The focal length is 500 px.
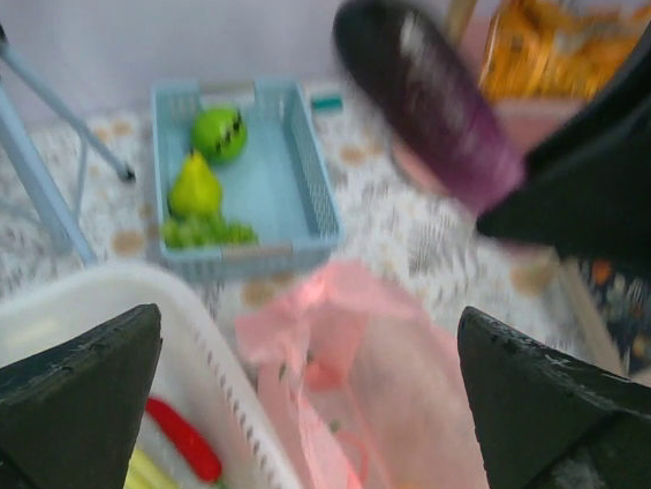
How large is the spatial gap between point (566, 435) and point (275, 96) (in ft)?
2.318

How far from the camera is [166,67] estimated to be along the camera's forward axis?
0.731 meters

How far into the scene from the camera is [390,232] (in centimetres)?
70.2

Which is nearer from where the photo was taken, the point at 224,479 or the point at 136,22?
the point at 224,479

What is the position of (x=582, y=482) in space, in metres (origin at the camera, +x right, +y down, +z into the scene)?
(0.041, 0.038, 0.079)

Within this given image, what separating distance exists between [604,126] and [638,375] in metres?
0.474

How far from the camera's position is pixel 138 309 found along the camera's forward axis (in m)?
0.135

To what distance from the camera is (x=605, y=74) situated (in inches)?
23.72

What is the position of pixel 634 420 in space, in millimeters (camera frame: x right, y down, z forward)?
(42, 24, 67)

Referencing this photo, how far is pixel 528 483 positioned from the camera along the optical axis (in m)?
0.098

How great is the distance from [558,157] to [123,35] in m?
0.626

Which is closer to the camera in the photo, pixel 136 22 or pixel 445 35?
pixel 445 35

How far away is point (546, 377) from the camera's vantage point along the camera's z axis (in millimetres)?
91

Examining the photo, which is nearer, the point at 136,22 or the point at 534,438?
the point at 534,438

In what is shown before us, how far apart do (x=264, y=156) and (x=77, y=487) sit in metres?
0.675

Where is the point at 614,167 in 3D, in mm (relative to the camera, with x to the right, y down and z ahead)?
(113, -30, 196)

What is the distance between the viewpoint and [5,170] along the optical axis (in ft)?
2.173

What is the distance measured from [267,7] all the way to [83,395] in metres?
0.731

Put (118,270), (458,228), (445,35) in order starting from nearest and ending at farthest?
(445,35) < (118,270) < (458,228)

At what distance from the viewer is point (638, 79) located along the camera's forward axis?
20.7 cm

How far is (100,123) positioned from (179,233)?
1.066 feet

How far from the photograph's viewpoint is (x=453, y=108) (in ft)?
0.673

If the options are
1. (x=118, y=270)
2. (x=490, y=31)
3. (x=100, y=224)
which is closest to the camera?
(x=118, y=270)
